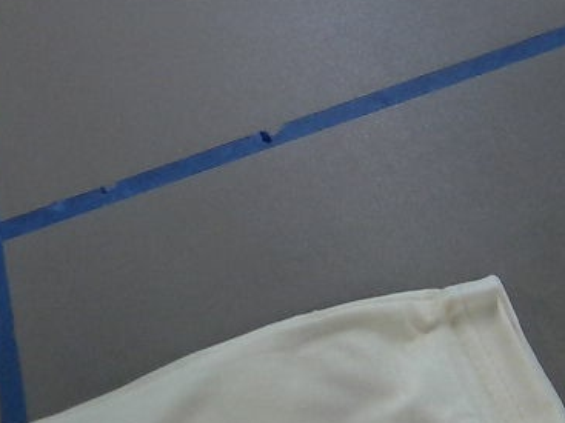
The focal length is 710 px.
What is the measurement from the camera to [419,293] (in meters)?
0.28

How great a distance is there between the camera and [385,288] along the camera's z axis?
281mm

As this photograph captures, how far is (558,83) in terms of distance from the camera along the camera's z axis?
1.036 feet

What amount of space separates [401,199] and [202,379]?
112 mm

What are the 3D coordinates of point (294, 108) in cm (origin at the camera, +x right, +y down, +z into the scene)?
(0.6, -4.7, 32.5)

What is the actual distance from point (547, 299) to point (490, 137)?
0.248 feet

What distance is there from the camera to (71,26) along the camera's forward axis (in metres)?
0.36

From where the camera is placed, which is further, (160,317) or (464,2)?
(464,2)

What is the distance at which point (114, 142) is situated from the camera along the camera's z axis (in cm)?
32.8

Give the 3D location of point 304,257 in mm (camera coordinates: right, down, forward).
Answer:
(9, 19, 291)

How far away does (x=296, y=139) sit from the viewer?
31.8 cm

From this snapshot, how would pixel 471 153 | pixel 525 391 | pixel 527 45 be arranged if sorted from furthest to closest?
pixel 527 45 → pixel 471 153 → pixel 525 391

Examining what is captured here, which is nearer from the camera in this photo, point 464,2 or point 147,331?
point 147,331

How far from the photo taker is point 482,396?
0.841ft

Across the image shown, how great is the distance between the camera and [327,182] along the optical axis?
306mm

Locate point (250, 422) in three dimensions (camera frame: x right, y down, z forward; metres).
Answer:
(-0.011, 0.071, 0.243)

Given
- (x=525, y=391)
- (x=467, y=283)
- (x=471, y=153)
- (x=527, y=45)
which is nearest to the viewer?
(x=525, y=391)

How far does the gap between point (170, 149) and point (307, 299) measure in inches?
3.77

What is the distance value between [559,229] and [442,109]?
7.4cm

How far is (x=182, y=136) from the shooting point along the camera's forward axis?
32.5cm

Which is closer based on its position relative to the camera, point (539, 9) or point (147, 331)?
point (147, 331)

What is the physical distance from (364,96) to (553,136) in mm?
85

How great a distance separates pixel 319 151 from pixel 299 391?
0.11 meters
